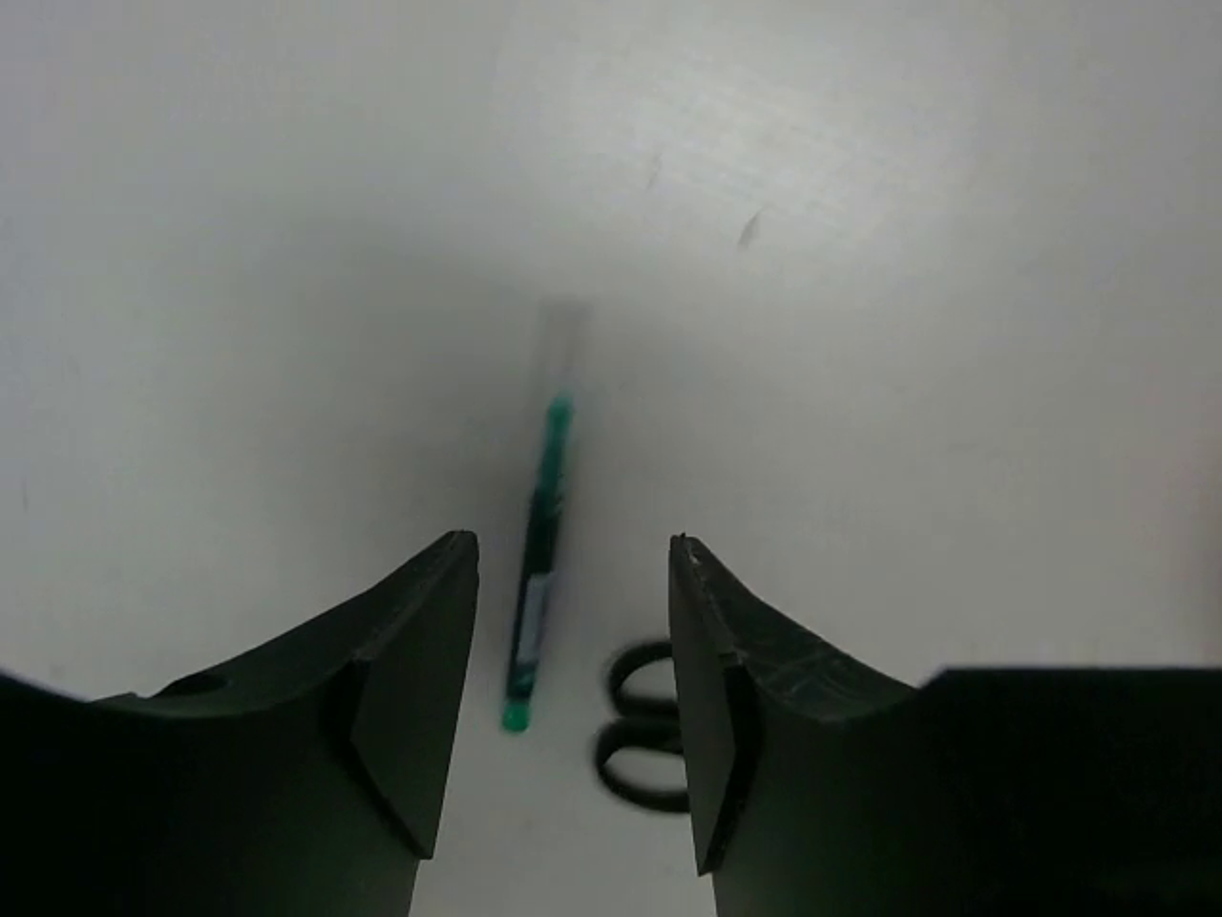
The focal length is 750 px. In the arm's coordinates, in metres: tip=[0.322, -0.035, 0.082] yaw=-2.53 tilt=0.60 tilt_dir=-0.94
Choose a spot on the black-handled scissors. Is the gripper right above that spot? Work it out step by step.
Black-handled scissors: at (646, 726)
Going straight down, the gripper lands at: (582, 452)
Gap right in the picture ≈ 0.021 m
Gap up in the picture ≈ -0.092 m
Picture right, in the arm's axes = (cos(yaw), sin(yaw)) = (cos(-2.53), sin(-2.53)) = (-0.819, -0.574)
Picture up, in the arm's axes = (-sin(yaw), cos(yaw)) = (0.574, -0.819)
Move = gap right · picture right + gap up · picture up = 0.021 · (-0.819, -0.574) + (-0.092) · (0.574, -0.819) = (-0.070, 0.063) m
New position = tip + move = (0.322, -0.035) + (-0.070, 0.063) = (0.252, 0.028) m
Distance to move = √((-0.070)² + 0.063²) = 0.094 m
Lined up (within 0.02 m)? 0.094 ≥ 0.02, so no
